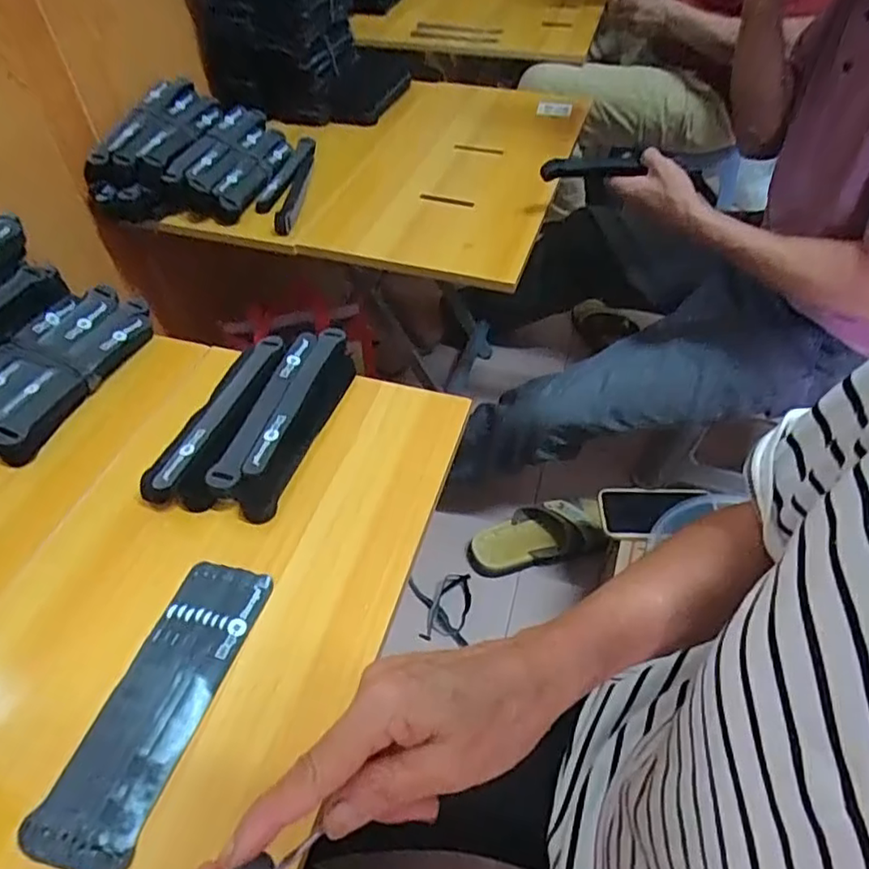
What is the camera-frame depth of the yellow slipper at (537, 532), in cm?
103.3
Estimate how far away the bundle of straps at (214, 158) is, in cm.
85.1
